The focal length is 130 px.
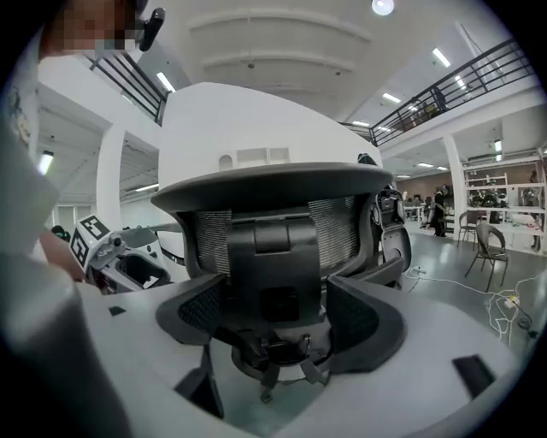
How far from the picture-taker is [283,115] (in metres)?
1.755

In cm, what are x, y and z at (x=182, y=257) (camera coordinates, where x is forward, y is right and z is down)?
(117.9, -98.4, 44.5)

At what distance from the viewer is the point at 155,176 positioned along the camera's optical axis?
2.933 metres

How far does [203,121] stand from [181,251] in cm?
194.2

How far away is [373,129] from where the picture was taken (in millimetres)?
3784

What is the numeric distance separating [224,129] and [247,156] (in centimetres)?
60.5

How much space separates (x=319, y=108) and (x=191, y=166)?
5231mm

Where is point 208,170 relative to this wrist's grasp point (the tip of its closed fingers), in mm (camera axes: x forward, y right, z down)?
(1586, -935, -698)

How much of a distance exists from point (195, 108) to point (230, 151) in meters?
1.282

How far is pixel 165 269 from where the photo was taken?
2.927 feet

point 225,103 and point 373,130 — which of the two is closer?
point 225,103

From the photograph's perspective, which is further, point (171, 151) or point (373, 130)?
point (373, 130)

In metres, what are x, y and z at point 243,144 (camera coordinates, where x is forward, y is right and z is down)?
(1.709, -0.453, -1.033)

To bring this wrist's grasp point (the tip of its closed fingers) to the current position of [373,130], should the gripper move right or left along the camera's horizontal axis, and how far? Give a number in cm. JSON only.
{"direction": "right", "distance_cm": 391.3}

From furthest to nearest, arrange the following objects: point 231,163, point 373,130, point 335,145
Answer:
1. point 373,130
2. point 335,145
3. point 231,163

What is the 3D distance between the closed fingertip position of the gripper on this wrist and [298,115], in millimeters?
2407

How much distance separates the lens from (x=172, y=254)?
1132 mm

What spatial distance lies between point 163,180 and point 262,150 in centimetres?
165.3

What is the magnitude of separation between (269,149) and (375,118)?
6.066 m

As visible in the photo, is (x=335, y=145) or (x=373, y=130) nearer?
(x=335, y=145)

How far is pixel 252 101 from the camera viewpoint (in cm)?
169.3

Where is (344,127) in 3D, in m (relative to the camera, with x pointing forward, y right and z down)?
(1.910, 1.259, -1.601)

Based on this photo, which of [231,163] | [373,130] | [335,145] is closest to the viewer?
[231,163]

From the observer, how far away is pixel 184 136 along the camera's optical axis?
5.383 feet

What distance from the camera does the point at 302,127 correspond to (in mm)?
1799

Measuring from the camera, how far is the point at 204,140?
166.3cm
